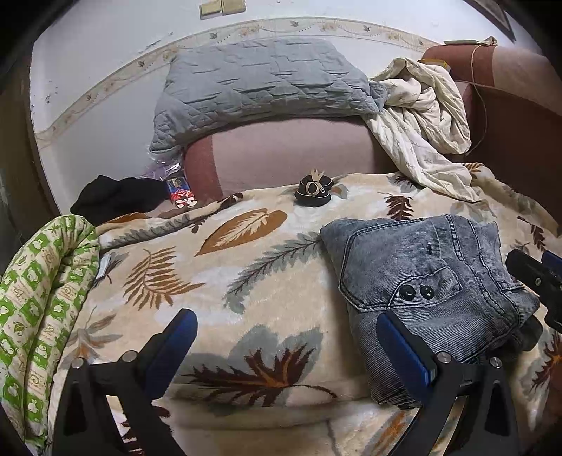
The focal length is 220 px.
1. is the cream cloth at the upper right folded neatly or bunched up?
It's bunched up and draped loosely.
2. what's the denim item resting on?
the leaf-patterned bedding
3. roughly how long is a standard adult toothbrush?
A standard adult toothbrush is roughly 19 cm long.
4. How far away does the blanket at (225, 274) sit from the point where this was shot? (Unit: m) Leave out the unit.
0.292
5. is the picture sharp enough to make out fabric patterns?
Yes, the fabric patterns are clear and in focus.
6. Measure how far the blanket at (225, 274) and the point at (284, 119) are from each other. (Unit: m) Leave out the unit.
0.424
